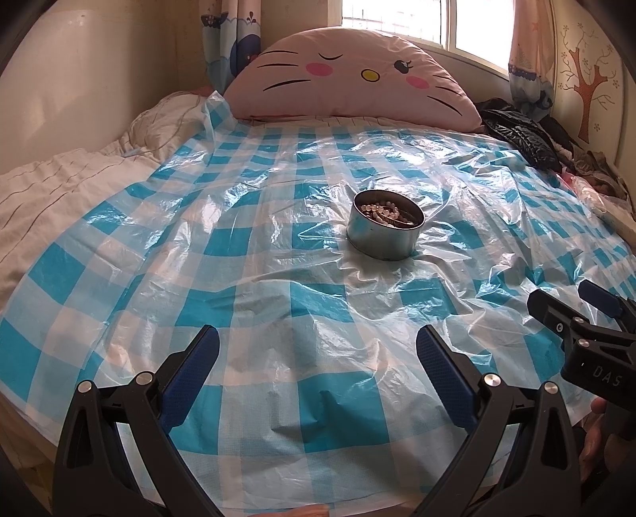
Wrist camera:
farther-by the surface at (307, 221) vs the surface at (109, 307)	15.7 centimeters
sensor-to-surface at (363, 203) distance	32.9 centimeters
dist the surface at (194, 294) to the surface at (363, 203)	24.4 centimeters
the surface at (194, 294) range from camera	23.5 centimeters
